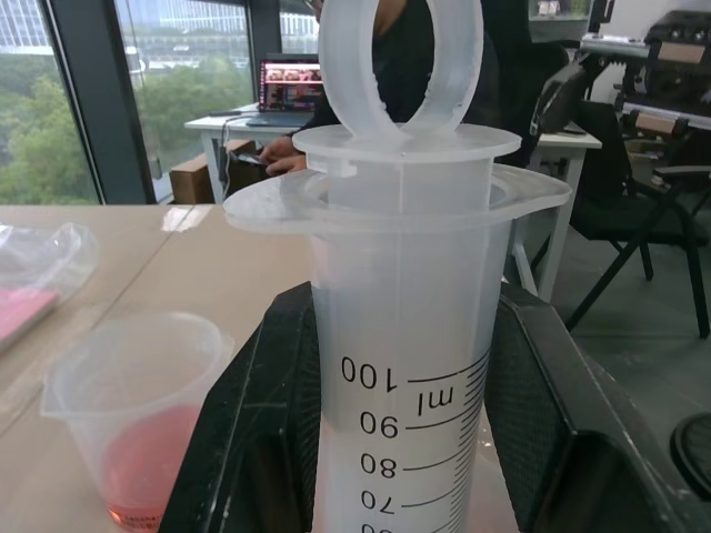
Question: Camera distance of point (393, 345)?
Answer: About 7.5cm from the camera.

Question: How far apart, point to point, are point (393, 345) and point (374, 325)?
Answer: That's roughly 0.5cm.

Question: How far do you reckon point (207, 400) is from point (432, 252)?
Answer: Best guess: 4.1cm.

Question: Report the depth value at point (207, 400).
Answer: It's roughly 6.5cm from the lens.

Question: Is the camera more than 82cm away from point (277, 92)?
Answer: yep

